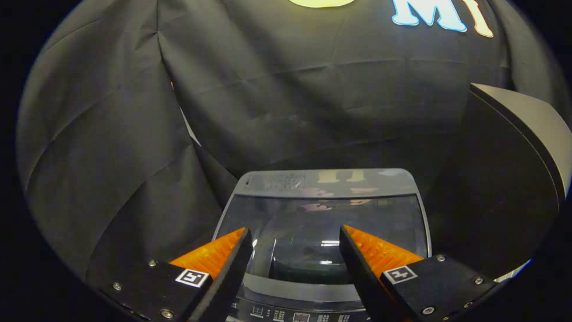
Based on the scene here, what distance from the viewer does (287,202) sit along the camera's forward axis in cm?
34.6

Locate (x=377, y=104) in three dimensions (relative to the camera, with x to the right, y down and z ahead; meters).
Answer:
(0.335, -0.234, 0.606)

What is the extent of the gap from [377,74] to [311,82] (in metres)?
0.24

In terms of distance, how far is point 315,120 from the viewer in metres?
0.66

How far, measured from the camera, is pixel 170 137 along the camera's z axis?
0.57 metres

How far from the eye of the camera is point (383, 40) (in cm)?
46.0

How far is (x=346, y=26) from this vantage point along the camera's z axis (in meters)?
0.45

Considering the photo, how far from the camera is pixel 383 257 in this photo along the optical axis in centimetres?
9.2

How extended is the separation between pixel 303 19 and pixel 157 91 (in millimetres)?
569

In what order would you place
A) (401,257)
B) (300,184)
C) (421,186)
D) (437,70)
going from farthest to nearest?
1. (421,186)
2. (437,70)
3. (300,184)
4. (401,257)

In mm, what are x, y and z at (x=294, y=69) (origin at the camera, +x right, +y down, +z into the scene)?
(23, -343, 555)

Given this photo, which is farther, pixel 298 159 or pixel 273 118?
pixel 298 159

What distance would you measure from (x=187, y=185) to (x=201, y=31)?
635mm

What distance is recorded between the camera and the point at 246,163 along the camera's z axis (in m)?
0.76

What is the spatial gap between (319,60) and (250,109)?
0.31 metres

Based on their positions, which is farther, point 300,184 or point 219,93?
point 219,93

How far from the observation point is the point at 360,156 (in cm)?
74.4
